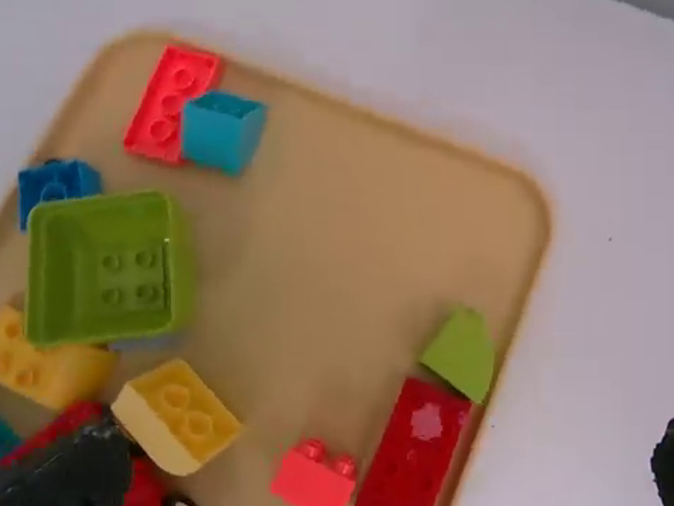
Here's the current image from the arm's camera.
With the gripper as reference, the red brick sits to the right.
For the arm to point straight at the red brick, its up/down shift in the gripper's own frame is 117 millimeters down.
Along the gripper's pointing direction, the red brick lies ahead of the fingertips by 106 millimeters.
